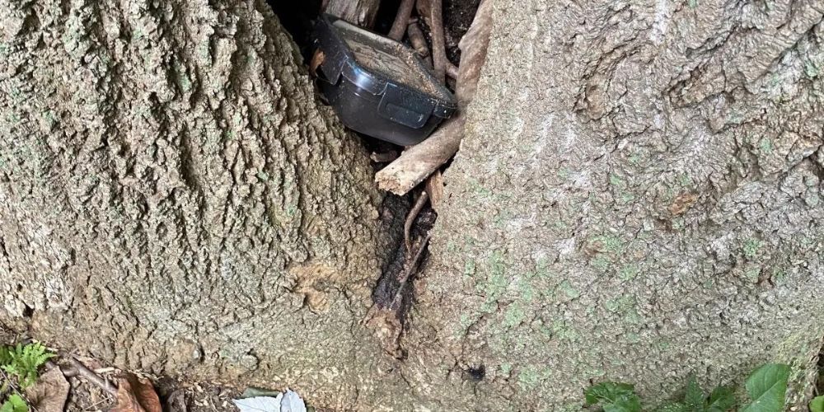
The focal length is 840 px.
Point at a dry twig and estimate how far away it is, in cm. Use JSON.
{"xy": [409, 271], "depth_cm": 81.8}
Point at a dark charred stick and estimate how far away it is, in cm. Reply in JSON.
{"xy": [92, 376], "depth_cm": 90.2}
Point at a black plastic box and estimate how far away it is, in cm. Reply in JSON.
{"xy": [377, 84], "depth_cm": 72.6}
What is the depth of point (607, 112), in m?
0.604
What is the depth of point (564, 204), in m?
0.661
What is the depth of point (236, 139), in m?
0.687
